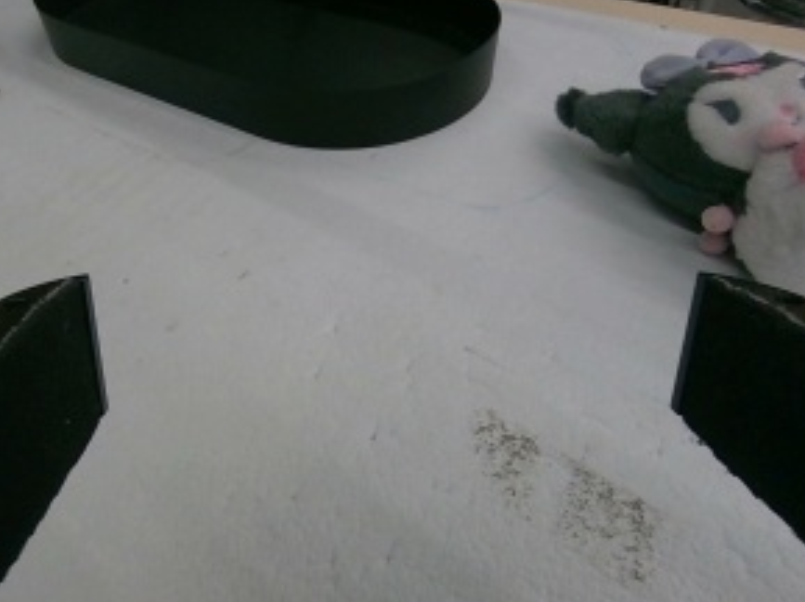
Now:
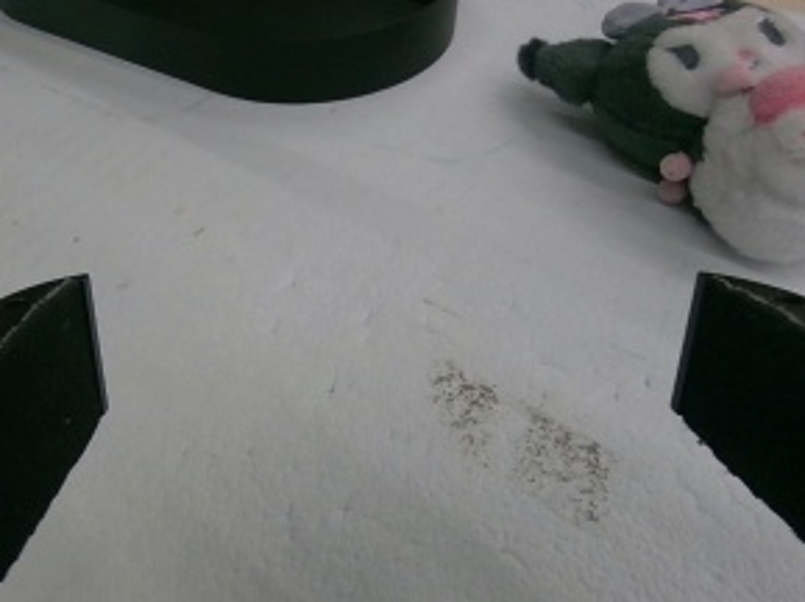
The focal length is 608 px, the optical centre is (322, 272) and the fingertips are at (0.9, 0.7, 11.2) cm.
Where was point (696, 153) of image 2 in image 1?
[738, 207]
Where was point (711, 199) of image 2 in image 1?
[755, 252]
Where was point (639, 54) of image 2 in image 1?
[679, 107]
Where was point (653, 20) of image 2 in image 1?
[692, 74]
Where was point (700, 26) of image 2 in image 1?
[741, 81]
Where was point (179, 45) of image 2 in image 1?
[225, 92]
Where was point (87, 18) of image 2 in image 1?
[137, 65]
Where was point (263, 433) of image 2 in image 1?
[307, 478]
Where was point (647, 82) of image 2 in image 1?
[687, 135]
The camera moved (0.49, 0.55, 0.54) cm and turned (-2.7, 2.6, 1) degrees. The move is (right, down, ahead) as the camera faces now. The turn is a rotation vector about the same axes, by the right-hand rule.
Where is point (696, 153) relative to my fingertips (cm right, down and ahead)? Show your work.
Same point in image 1: (738, 207)
Lens distortion: small
Without the rotation = (738, 207) rotated by (2.7, -2.6, -1) degrees = (700, 173)
Disparity in y = 173 − 153 = 20 px
Pixels from centre = 173 − 272 = -99 px
Depth = (focal length × move down − pixels from centre × move ahead) / disparity = (608 × 0.55 − (-99) × 0.54) / 20 = (334.4 − (-53.46)) / 20 = 387.86 / 20 = 19.4 cm
Right of the camera ≈ 12.1 cm
Down from the camera ≈ -3.8 cm
From the fingertips = (right, down, depth) − fingertips = (12.1, -3.8, 19.4) − (0.9, 0.7, 11.2) = (11.2, -4.5, 8.2) cm
If I closed now, would that point be between the fingertips? no
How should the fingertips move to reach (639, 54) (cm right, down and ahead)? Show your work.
Same point in image 1: (679, 107)
Lens distortion: small, but the point shifts too little to triangulate reliably
Estimated depth ≈ 20.5 cm
Right of the camera = (x − centre x) × depth / focal length = (639 − 322) × 20.5 / 608 = 10.7 cm
Down from the camera = (y − centre y) × depth / focal length = (54 − 272) × 20.5 / 608 = -7.4 cm
From the fingertips = (right, down, depth) − fingertips = (10.7, -7.4, 20.5) − (0.9, 0.7, 11.2) = (9.8, -8.1, 9.3) cm
If I closed now, would that point be between the fingertips? no
